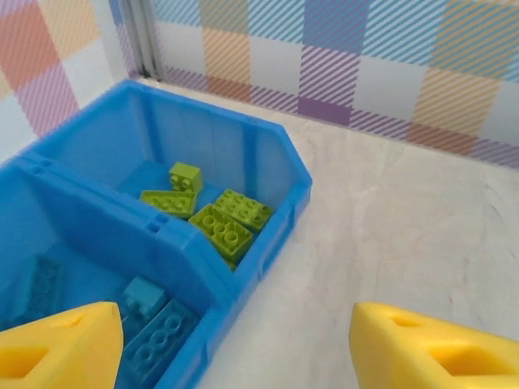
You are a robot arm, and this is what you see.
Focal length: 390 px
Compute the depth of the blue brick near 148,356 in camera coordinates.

31.5 centimetres

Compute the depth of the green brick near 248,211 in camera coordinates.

42.7 centimetres

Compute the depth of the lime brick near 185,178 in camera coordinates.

44.7 centimetres

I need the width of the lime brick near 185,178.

3.9 centimetres

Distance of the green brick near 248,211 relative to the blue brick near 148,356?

17.7 centimetres

